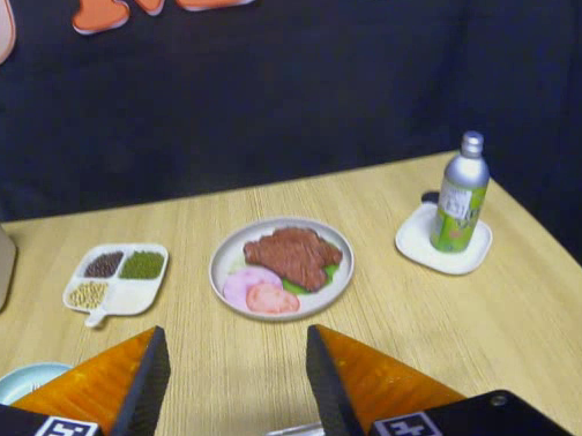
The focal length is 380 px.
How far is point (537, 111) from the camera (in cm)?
69.1
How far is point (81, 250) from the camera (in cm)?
66.9
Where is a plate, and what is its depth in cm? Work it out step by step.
Location: (230, 263)
Opposite edges: (209, 268), (352, 268)
Apparent size = 352 - 209 = 143 px
Physical size: about 20.6 cm
Distance from the camera = focal length * physical size / apparent size = 380 * 20.6 / 143 = 54.7 cm
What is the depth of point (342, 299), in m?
0.46
